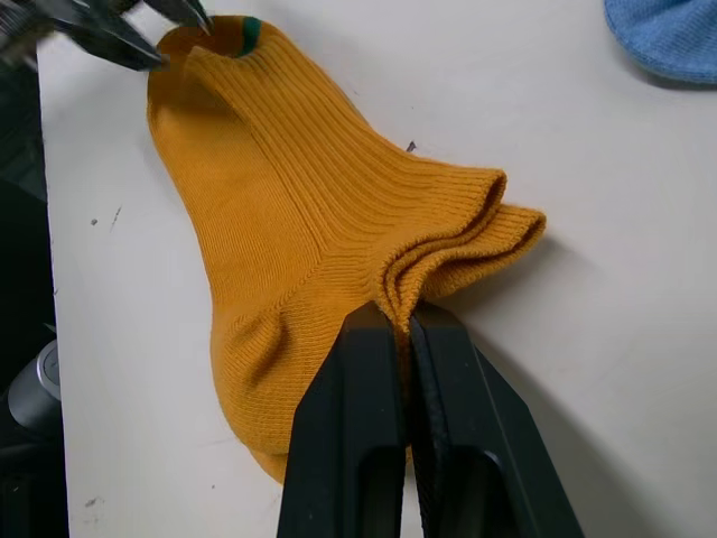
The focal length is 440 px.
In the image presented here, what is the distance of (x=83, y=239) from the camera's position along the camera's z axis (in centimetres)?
21.8

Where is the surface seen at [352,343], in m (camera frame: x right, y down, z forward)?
(-0.001, 0.012, 0.072)

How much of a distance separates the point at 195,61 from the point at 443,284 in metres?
0.15

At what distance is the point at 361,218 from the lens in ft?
0.42

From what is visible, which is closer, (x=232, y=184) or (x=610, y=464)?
(x=610, y=464)

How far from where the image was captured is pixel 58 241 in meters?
0.23

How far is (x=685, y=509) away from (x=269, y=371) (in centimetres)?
9.2

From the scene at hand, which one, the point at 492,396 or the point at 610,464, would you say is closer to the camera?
the point at 492,396

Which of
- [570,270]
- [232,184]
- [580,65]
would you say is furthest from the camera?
[232,184]

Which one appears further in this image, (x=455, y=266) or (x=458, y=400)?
(x=455, y=266)

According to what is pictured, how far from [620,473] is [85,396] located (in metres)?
0.17

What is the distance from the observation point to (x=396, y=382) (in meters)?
0.07

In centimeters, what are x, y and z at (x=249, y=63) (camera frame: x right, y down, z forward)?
(-4.4, -8.5, 17.9)

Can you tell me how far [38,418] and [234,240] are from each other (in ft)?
0.81

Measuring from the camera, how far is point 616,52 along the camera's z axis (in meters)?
0.13

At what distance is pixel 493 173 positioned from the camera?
10.3 cm

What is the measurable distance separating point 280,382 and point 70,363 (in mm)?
120

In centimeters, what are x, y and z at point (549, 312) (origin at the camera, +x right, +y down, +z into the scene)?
(4.6, 1.0, 10.4)

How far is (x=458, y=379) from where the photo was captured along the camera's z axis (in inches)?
2.59

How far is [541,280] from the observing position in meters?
0.11

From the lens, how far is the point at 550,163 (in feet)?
0.40

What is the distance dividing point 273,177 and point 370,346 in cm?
10.1

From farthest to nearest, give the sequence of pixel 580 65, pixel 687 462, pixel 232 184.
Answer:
pixel 232 184, pixel 580 65, pixel 687 462
